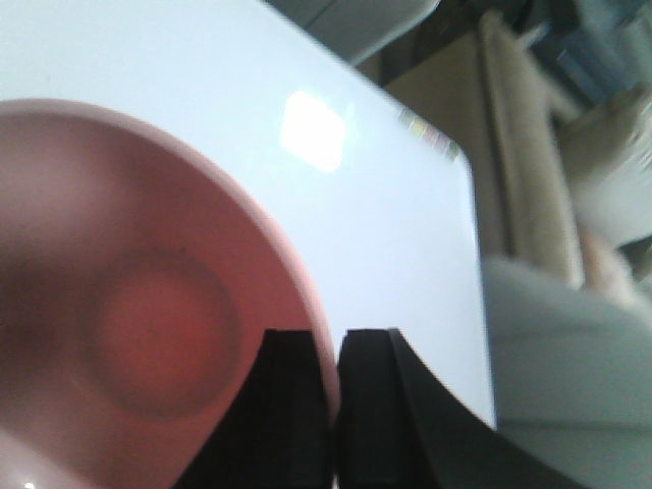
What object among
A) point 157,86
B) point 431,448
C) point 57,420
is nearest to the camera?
point 431,448

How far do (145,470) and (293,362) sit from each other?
9.3 centimetres

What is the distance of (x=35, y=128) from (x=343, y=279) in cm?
46.0

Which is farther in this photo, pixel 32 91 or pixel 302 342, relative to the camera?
pixel 32 91

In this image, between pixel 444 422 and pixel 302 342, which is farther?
pixel 302 342

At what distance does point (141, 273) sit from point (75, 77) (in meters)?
0.33

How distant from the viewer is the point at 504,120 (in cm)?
128.5

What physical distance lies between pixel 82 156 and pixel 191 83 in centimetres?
39.8

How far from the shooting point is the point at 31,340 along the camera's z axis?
0.508 feet

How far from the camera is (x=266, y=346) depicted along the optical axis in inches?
3.94

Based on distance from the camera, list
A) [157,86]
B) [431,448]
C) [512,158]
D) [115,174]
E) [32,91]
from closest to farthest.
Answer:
[431,448], [115,174], [32,91], [157,86], [512,158]

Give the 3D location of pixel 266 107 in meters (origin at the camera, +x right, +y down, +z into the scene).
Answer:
(-0.064, -0.141, 0.567)

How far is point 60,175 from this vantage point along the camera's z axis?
0.439 ft

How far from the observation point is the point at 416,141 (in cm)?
78.0

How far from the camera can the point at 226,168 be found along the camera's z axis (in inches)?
19.60

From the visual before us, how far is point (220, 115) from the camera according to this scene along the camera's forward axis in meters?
0.52

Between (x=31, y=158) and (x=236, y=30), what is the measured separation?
49.4cm

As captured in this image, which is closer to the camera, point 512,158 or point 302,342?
point 302,342

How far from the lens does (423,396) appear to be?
3.25 inches

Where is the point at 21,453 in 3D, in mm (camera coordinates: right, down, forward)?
(-89, 65, 149)

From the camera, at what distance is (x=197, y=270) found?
0.16m

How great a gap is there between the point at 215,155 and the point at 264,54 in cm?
17.2

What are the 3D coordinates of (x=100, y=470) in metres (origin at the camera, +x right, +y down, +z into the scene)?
(-0.068, 0.073, 0.155)
